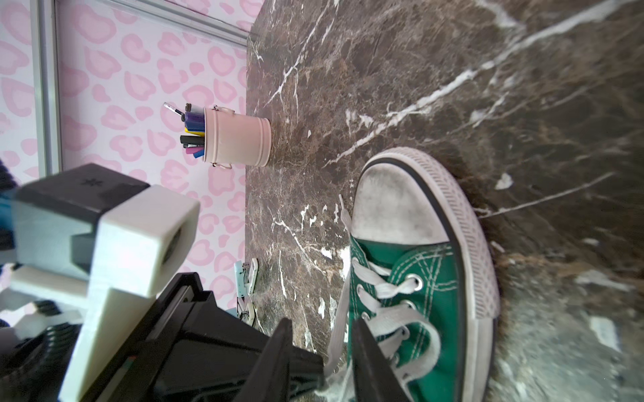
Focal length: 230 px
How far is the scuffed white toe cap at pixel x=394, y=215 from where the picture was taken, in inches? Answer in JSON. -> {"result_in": 5.3}
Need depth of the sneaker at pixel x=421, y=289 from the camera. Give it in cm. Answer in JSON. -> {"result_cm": 12.7}
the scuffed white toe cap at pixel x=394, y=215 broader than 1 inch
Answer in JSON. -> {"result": true}
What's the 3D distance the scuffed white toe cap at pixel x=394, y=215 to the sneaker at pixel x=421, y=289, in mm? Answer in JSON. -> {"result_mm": 41}
